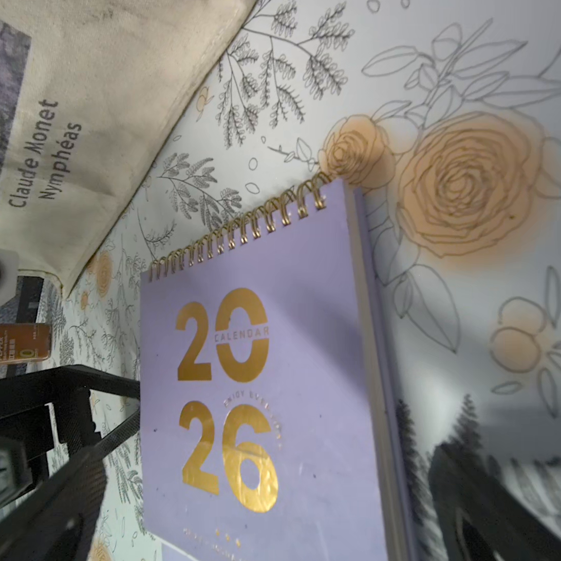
Prompt: What lateral and vertical jog brings the TCP onto the line toward the back lavender calendar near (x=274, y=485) in inches?
Response: Move the gripper 0.1 in to the right and 1.3 in down.

Prompt: How far does the hand have to reach forward to get level with the back lavender calendar in inches?
Response: Around 0.6 in to go.

